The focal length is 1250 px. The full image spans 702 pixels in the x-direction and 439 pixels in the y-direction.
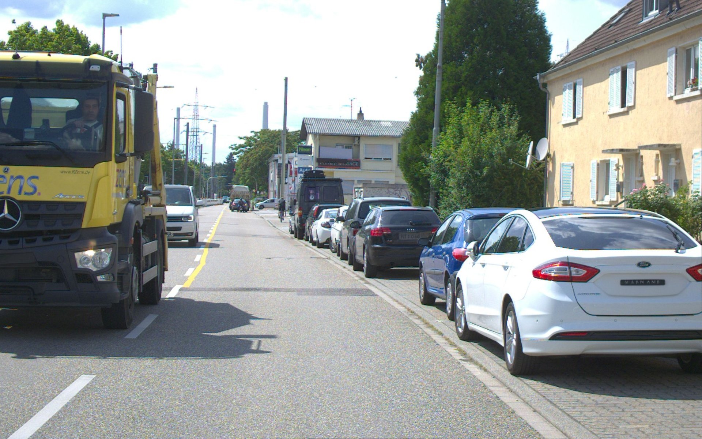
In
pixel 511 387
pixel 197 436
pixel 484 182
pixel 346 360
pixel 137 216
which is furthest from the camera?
pixel 484 182

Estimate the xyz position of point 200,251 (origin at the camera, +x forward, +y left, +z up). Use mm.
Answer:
(35421, 4174, -1011)

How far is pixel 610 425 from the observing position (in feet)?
28.2

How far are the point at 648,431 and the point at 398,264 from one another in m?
16.7

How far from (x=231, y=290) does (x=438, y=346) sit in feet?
27.5

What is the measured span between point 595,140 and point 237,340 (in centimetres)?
3074

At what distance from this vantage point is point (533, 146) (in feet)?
166

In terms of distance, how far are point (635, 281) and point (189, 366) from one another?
13.5ft

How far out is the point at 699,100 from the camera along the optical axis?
33139 mm

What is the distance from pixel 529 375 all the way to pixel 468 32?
50473mm

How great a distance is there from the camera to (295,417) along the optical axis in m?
9.00

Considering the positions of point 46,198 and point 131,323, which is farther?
point 131,323

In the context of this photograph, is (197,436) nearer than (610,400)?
Yes

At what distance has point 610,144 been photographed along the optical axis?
135 feet

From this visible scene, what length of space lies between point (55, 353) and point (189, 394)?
2948 millimetres

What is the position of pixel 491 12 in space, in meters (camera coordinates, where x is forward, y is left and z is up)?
(59.89, -6.85, 9.63)

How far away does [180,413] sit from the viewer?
29.6 ft

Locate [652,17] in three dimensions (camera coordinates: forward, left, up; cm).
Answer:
(4059, -982, 637)

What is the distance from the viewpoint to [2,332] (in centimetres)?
1427

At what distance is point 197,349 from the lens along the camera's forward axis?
1286cm

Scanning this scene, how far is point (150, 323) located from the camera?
1561cm

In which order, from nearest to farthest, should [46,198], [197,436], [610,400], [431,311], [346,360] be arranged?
[197,436], [610,400], [346,360], [46,198], [431,311]

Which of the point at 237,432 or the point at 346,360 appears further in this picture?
the point at 346,360
